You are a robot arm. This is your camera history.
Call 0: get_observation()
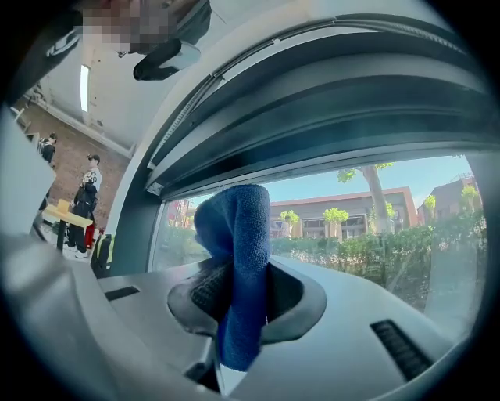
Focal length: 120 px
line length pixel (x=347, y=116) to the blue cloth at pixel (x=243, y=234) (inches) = 6.1
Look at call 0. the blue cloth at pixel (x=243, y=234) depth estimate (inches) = 3.4
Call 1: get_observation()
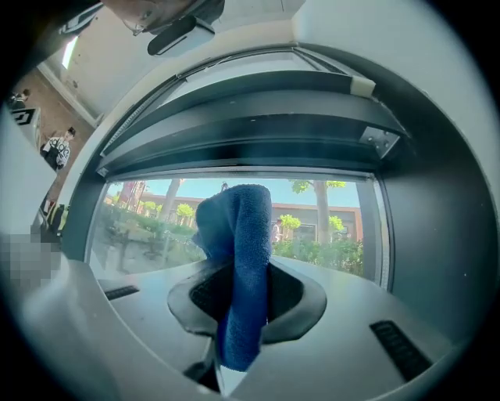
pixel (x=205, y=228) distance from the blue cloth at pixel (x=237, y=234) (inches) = 1.4
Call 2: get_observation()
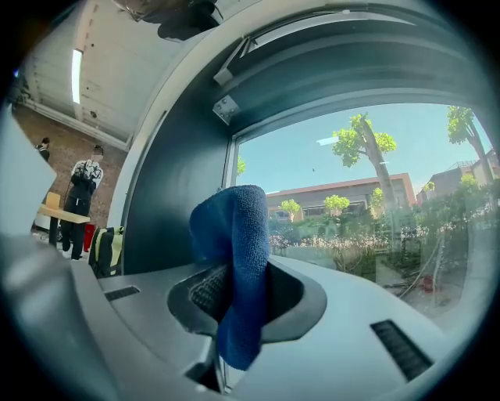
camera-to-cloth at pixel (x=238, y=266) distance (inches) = 3.2
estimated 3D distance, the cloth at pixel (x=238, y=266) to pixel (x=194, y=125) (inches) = 7.2
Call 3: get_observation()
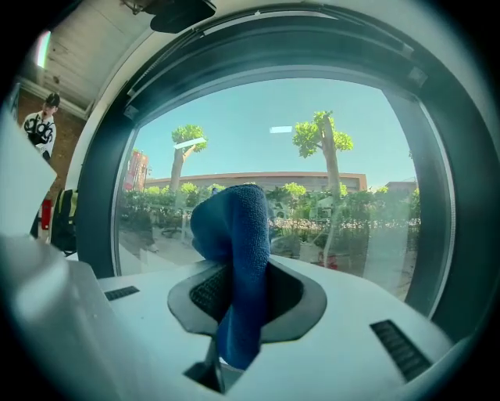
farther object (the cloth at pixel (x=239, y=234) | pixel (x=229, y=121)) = pixel (x=229, y=121)
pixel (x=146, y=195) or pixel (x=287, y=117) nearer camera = pixel (x=287, y=117)
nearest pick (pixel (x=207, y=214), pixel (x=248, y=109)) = pixel (x=207, y=214)
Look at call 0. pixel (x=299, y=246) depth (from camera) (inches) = 5.7
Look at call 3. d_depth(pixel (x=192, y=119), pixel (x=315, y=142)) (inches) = 2.2
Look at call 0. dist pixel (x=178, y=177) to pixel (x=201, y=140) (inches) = 6.1
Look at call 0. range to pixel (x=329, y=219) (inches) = 5.2
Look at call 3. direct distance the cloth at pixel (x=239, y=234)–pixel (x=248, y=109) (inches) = 9.9
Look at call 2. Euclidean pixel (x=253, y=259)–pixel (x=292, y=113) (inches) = 8.3
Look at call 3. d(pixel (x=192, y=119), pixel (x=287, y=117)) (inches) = 9.0
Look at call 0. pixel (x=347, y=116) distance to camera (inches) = 3.4
